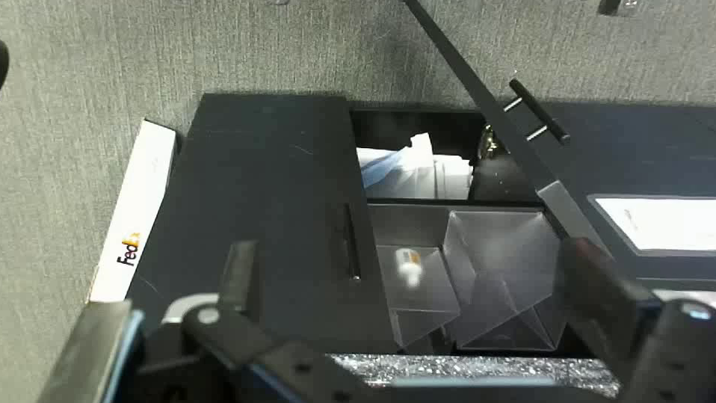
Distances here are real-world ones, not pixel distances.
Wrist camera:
Prompt: how far pixel (313, 250) from pixel (111, 340)
Tell me briefly.
Response: approx 652 millimetres

Prompt: how far pixel (132, 28) from pixel (170, 215)
Tell me briefly.
Response: approx 645 millimetres

Prompt: how far pixel (5, 256) from pixel (338, 1)
Tell me briefly.
Response: approx 1194 millimetres

Prompt: Figure out whether pixel (111, 340) or pixel (313, 250) is nearer the camera. Tell me briefly.
Response: Pixel (111, 340).

Prompt: Does pixel (5, 256) or pixel (132, 28) sit farther from the camera? Answer in a sentence.
Response: Pixel (5, 256) lies farther out.

Prompt: In this picture, how far from the camera is pixel (338, 1)? Tell me briefly.
Response: 1244 millimetres or so.

Prompt: Report the depth value at pixel (170, 215). Tell me briefly.
Response: 801 millimetres from the camera.

